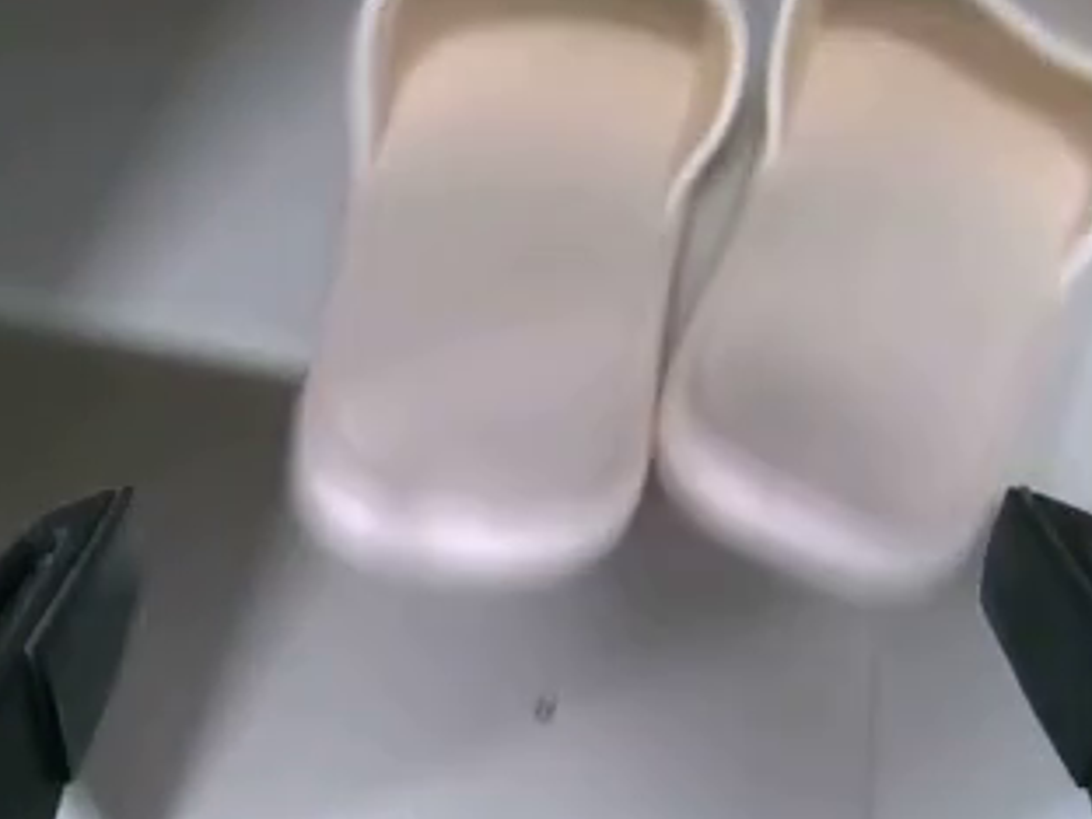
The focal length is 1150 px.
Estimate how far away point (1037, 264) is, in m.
0.264
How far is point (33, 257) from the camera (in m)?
0.274
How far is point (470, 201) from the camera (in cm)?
26.2
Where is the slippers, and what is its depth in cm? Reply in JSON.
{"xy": [740, 260], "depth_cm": 25.7}
